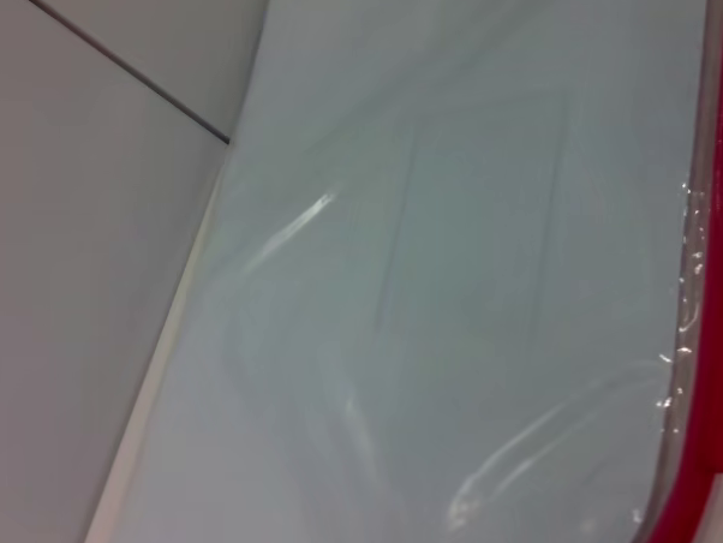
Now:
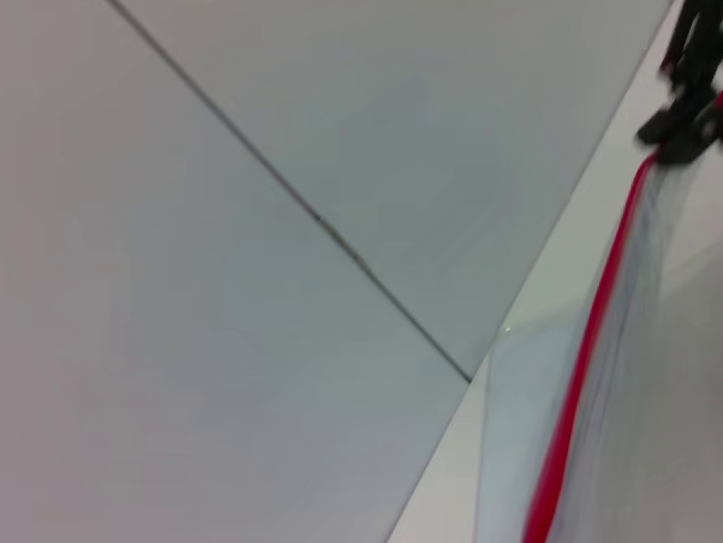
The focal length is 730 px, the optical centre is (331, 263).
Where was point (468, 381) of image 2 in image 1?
[227, 143]
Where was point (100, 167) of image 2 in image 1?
out of view
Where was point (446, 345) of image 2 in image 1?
[185, 96]
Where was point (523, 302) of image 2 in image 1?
[280, 27]
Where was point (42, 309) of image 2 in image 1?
out of view
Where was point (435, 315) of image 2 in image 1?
[159, 56]
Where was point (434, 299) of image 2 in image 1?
[152, 34]
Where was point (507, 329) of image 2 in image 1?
[266, 66]
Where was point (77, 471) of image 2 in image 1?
out of view
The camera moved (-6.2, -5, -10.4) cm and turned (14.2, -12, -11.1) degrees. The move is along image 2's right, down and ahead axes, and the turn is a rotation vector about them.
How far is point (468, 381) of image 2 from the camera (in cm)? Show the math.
Same point in image 1: (227, 143)
Lens distortion: small
Corrected for the turn = (227, 143) rotated by (-14.2, 12, 11.1) degrees = (388, 322)
Parallax in x = 388 - 468 = -80 px
Pixels from centre = 388 - 331 = 57 px
Depth = (focal length × move right - pixels from centre × move ahead) / parallax = (730 × (-6.2) - 57 × (-10.4)) / (-80) = (-4526 - (-592.8)) / (-80) = -3933.2 / (-80) = 49.2 cm
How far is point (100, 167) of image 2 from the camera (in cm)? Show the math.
Same point in image 1: out of view, so can't triangulate
Estimated depth ≈ 33.7 cm
